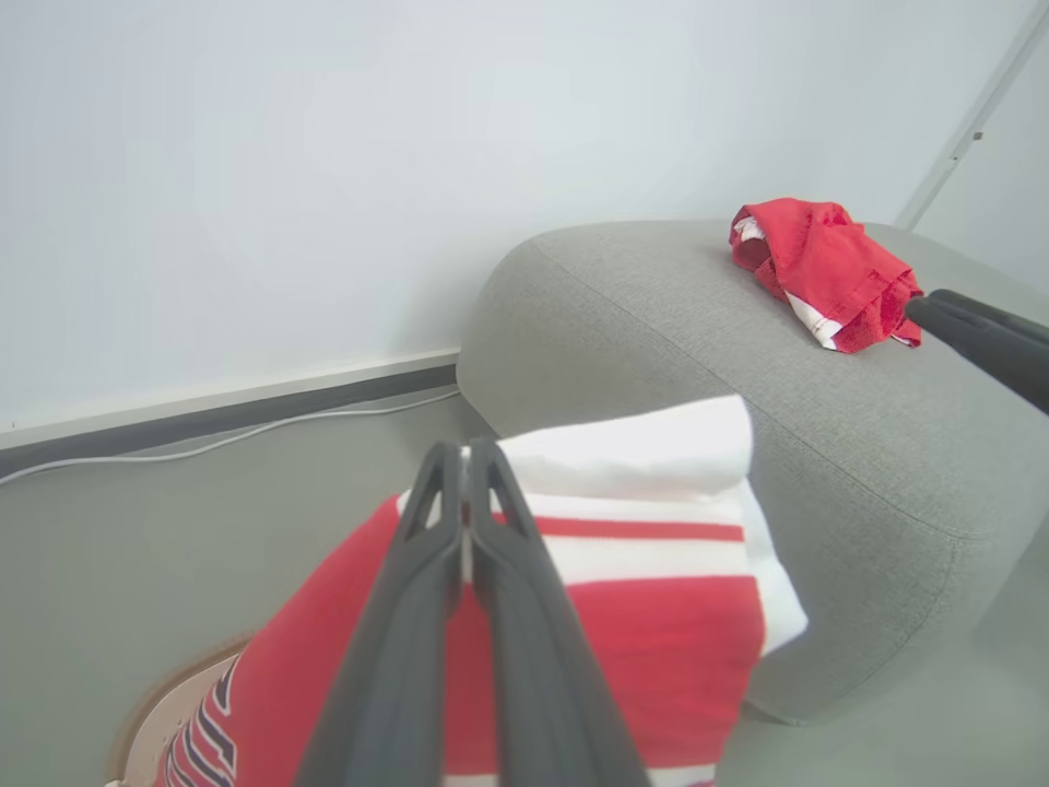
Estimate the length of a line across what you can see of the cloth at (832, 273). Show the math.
True size ≈ 9.4 cm
Opposite edges: (795, 313), (867, 237)
Apparent size = sqrt((867 - 795)^2 + (313 - 237)^2) = 105 px
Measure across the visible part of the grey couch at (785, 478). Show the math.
True size ≈ 53.3 cm
Opposite edges: (497, 269), (977, 618)
Apparent size = sqrt((977 - 497)^2 + (618 - 269)^2) = 593 px
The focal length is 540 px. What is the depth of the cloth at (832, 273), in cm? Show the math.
Depth = focal length * true size / apparent size = 540 * 9.4 / 105 = 48.3 cm
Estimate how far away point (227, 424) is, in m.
0.756
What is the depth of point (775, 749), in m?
0.519
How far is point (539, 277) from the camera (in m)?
0.602
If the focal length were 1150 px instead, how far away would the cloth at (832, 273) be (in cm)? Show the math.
Depth = focal length * true size / apparent size = 1150 * 9.4 / 105 = 103.0 cm
